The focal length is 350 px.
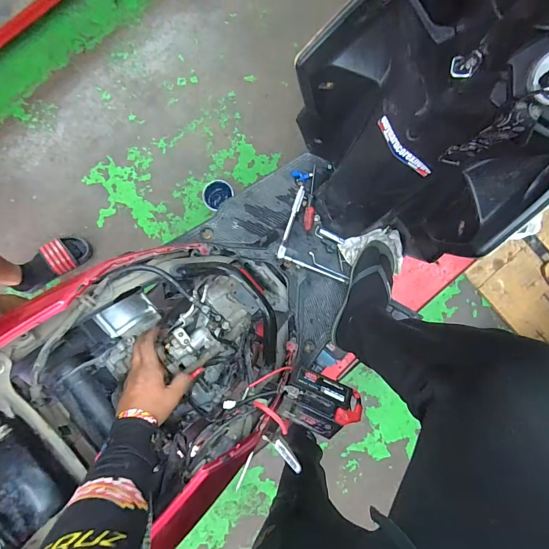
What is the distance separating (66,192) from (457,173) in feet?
4.249

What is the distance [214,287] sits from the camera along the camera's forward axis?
0.680 metres

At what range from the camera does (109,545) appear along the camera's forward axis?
297 mm

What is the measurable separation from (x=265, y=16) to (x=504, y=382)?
1494 mm

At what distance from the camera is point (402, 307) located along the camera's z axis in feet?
3.511

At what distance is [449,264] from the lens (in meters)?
1.092

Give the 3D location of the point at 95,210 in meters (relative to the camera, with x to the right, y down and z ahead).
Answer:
(-0.660, -0.235, 1.276)

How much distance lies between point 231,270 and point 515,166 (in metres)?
0.465

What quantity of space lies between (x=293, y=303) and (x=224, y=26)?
117.2cm

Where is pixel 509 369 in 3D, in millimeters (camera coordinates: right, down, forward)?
(254, 102, 375)

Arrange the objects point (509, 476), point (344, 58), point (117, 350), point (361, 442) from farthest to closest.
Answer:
point (361, 442) → point (117, 350) → point (344, 58) → point (509, 476)

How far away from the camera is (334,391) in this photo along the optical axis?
0.610 m

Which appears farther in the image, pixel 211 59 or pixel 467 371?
pixel 211 59

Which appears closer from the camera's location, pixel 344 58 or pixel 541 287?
pixel 344 58

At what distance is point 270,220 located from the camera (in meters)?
0.835

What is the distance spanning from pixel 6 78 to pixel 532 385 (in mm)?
1771

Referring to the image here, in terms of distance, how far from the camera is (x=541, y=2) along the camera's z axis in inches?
11.87

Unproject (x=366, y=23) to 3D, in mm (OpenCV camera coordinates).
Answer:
(134, -364, 503)

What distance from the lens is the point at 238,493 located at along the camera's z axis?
1.208m

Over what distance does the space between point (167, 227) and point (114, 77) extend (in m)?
0.611

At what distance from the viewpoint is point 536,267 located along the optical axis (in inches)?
48.14

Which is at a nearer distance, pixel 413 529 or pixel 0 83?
pixel 413 529

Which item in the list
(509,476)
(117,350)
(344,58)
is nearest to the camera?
(509,476)
